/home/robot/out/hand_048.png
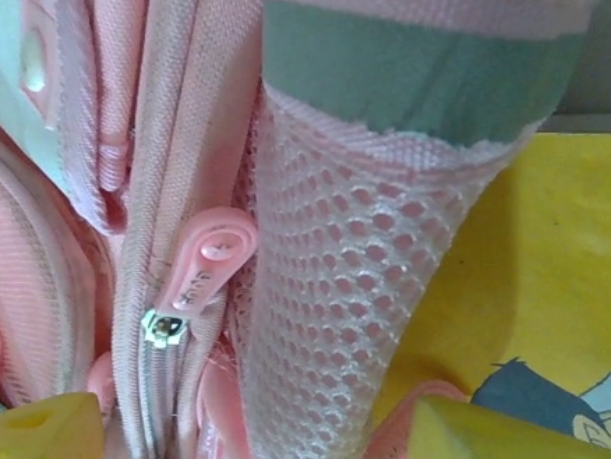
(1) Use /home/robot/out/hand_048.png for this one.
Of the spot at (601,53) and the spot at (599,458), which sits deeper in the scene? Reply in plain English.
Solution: The spot at (601,53), it's more distant.
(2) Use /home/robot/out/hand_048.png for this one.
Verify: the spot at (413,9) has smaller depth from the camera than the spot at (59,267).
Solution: Yes.
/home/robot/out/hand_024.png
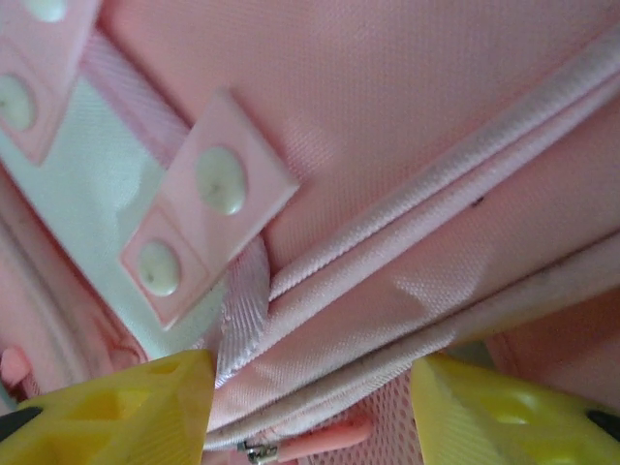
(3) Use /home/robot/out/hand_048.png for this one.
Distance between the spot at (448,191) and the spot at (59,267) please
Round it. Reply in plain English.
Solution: My estimate is 4 inches.
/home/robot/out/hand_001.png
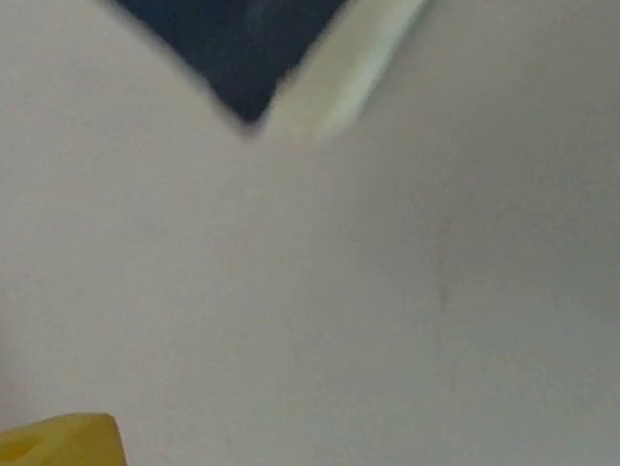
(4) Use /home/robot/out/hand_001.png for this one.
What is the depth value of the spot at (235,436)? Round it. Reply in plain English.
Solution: Roughly 6 inches.
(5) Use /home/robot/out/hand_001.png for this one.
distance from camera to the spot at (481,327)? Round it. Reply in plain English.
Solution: That's 5 inches.
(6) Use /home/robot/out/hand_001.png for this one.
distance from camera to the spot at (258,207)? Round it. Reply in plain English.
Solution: It's roughly 5 inches from the lens.
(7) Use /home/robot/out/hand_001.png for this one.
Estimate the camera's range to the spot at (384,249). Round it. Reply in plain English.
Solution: Its depth is about 5 inches.
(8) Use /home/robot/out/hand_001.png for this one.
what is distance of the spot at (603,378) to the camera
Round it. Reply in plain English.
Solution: Roughly 5 inches from the viewpoint.
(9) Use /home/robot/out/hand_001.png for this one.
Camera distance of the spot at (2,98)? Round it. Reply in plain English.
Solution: Approximately 6 inches.
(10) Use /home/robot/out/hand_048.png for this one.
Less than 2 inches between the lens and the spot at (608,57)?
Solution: No.
